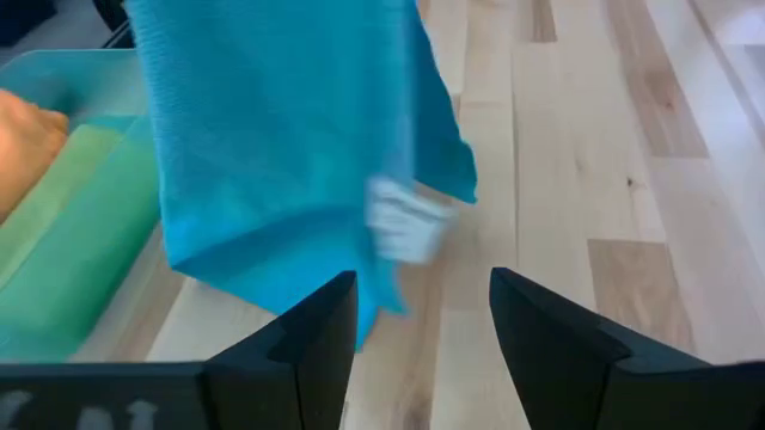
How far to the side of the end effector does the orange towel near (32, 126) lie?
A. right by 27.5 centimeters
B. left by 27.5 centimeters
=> B.
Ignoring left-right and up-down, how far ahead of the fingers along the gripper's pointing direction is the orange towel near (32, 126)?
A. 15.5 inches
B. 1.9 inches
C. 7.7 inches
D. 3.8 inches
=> C.
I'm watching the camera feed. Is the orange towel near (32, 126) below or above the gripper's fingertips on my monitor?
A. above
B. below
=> A.
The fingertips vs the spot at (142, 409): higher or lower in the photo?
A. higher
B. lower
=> A.
